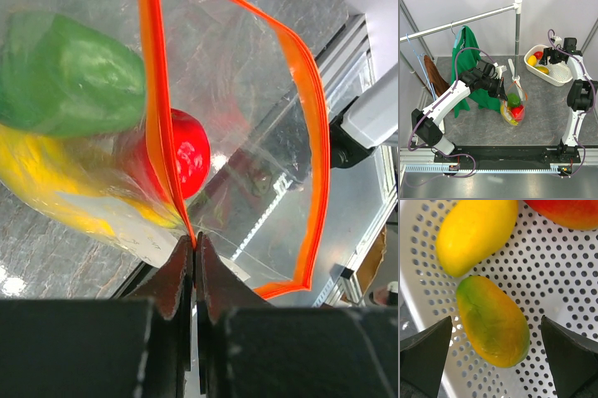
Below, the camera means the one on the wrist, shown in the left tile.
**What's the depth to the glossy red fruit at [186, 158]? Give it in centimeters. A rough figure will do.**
That's 25 cm.

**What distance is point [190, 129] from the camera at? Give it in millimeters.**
Roughly 262 mm.

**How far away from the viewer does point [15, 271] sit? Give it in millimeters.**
319 mm.

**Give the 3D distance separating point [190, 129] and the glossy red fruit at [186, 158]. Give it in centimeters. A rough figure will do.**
Approximately 3 cm.

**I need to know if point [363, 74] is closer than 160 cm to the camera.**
yes

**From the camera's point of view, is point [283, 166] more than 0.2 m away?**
yes

